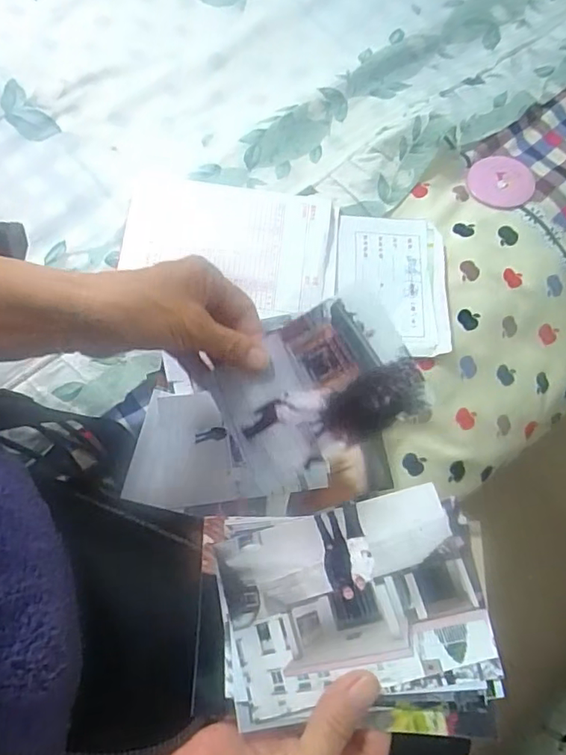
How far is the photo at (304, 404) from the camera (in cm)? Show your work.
Opposite edges: (234, 444), (404, 343)
Physical size ~ 12.5 cm
Size in the image = sqrt((404 - 234)**2 + (444 - 343)**2) = 198 px
Focal length ~ 540 px
Distance = focal length * physical size / size in the image = 540 * 12.5 / 198 = 34.1 cm
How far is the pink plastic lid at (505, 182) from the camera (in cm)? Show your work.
Opposite edges: (466, 183), (535, 183)
Physical size ~ 7.3 cm
Size in the image = 535 - 466 = 69 px
Distance = focal length * physical size / size in the image = 540 * 7.3 / 69 = 57.1 cm
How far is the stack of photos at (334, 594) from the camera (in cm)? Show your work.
Opposite edges: (212, 602), (482, 602)
Physical size ~ 14.2 cm
Size in the image = 482 - 212 = 270 px
Distance = focal length * physical size / size in the image = 540 * 14.2 / 270 = 28.4 cm
